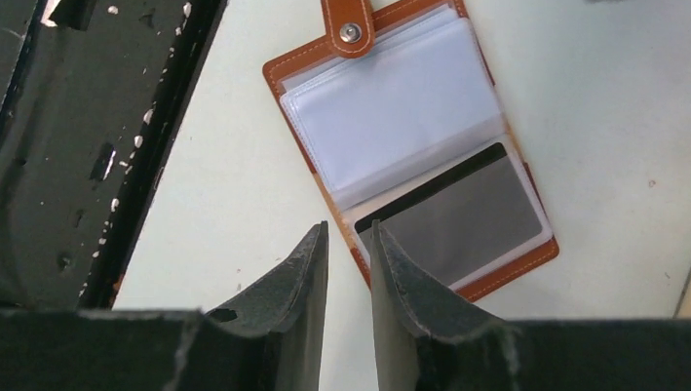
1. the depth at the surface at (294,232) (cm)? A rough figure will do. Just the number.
22
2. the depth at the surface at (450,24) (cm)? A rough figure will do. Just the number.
20
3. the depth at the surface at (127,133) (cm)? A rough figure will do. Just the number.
20
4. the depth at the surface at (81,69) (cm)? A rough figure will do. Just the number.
19
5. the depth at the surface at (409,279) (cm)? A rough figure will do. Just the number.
10
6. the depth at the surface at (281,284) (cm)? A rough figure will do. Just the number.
9
